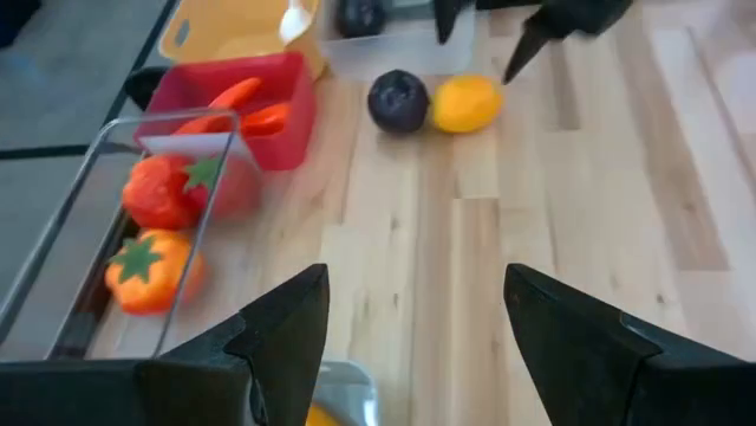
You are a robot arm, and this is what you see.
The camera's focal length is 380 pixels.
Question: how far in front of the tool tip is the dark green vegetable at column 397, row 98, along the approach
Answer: 31.8 centimeters.

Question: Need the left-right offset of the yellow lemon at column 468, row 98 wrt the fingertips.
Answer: Right 7.6 centimeters.

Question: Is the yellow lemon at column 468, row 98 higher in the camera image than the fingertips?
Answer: Yes.

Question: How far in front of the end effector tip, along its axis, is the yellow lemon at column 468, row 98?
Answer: 30.6 centimeters.

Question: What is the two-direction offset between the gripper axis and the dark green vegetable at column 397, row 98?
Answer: Right 0.5 centimeters; up 3.5 centimeters.

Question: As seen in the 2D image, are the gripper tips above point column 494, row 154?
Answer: No.

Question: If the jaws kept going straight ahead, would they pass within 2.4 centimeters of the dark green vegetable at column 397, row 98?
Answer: No.

